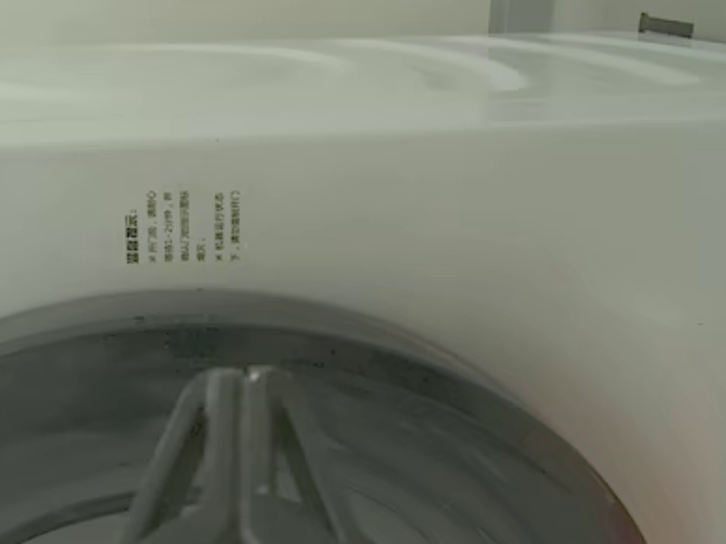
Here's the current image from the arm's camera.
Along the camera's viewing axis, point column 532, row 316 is 43.1 centimeters out.
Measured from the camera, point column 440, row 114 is 43.2 centimeters away.
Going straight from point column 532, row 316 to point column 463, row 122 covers 9.4 centimeters.
